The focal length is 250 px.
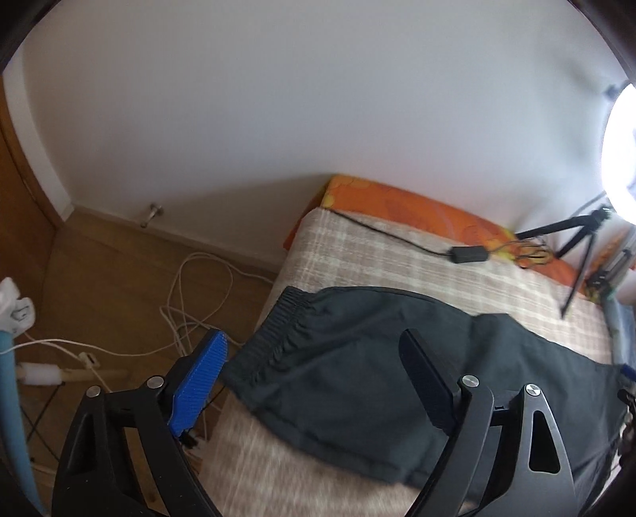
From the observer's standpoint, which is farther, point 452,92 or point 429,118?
point 429,118

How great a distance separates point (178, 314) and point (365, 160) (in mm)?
565

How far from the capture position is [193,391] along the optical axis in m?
0.070

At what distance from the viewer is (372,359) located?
0.192 meters

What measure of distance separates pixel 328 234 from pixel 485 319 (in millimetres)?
209

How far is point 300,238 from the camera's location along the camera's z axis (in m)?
0.287

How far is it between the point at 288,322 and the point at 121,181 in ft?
2.220

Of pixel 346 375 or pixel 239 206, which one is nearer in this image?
pixel 346 375

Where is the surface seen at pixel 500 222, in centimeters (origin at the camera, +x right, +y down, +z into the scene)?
(33.7, -7.2, 33.9)

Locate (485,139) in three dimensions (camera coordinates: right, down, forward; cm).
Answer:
(24.3, -17.2, 24.7)

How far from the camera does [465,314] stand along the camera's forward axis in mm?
228

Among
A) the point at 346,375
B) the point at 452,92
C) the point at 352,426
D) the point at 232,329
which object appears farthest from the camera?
the point at 232,329

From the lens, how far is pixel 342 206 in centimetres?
32.3

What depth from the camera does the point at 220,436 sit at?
0.522 ft

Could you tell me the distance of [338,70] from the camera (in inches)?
9.48

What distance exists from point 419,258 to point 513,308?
156mm

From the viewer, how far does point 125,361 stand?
1.517 feet

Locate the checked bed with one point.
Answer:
[397,255]

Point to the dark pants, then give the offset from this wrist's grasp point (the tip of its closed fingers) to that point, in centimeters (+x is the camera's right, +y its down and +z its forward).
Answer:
[357, 358], offset (3.8, 4.6, 6.1)
